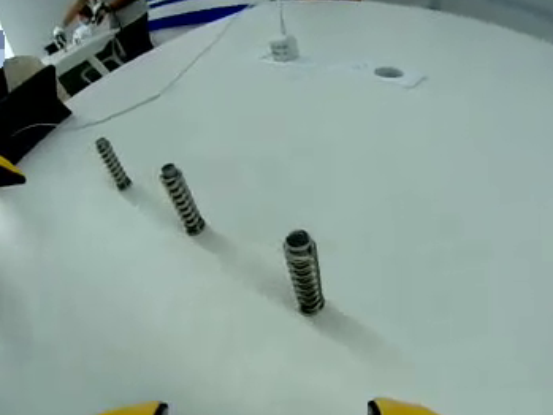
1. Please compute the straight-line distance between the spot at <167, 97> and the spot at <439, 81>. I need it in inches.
15.5in
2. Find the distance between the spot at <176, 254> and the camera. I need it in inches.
9.3in
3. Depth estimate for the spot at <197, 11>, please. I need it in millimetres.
2857mm
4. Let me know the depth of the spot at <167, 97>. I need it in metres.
0.481m
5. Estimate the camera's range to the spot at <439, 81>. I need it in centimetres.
38.3cm
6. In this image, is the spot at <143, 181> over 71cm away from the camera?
no
